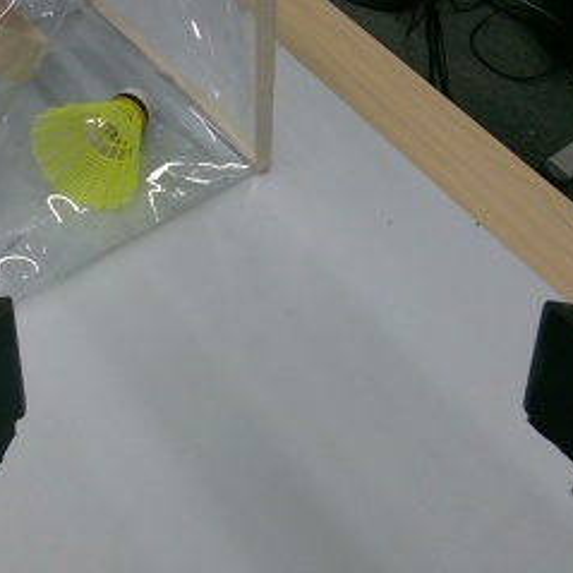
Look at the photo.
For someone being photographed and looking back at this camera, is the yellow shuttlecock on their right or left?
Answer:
Right.
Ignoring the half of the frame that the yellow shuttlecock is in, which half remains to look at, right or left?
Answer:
Right.
